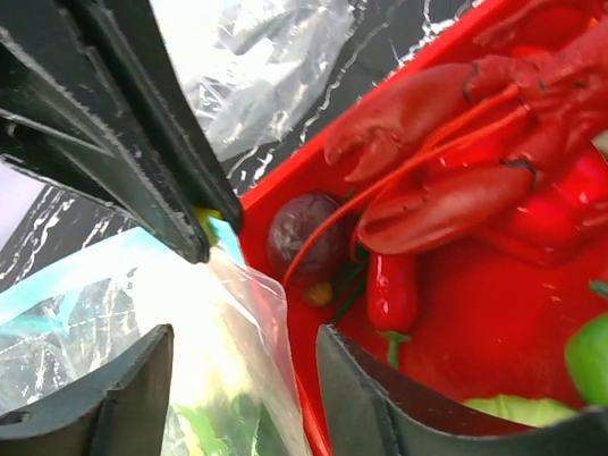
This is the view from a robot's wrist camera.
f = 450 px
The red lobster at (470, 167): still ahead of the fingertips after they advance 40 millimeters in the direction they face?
yes
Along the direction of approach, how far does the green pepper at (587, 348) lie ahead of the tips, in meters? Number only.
0.009
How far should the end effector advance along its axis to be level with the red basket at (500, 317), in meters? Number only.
0.064
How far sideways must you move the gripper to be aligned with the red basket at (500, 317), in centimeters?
right 14.7
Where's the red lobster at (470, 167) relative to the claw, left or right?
right
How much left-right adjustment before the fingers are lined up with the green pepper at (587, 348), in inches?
right 5.3
